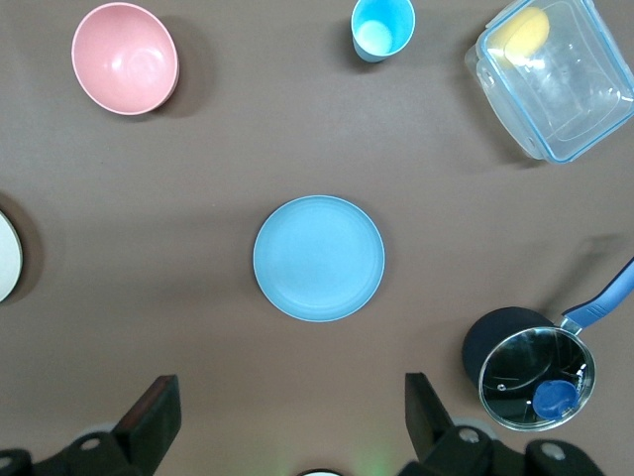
[request] Which way must you shift to be aligned with the blue plate at 317,258: left or right?
[reply] right
[request] Would the blue plate at 317,258 remain out ahead of the end effector after it moves 100 cm forward?
[reply] no
